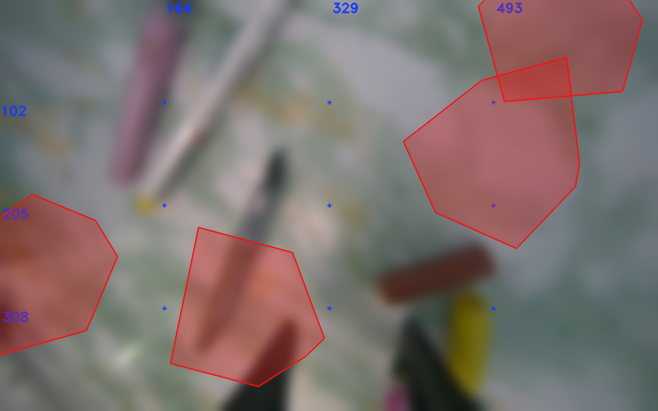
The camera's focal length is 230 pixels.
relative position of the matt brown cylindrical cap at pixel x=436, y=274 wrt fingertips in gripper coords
Right 3.5 cm / up 2.4 cm / forward 0.4 cm.

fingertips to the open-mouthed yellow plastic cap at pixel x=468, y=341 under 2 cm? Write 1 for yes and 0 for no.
0

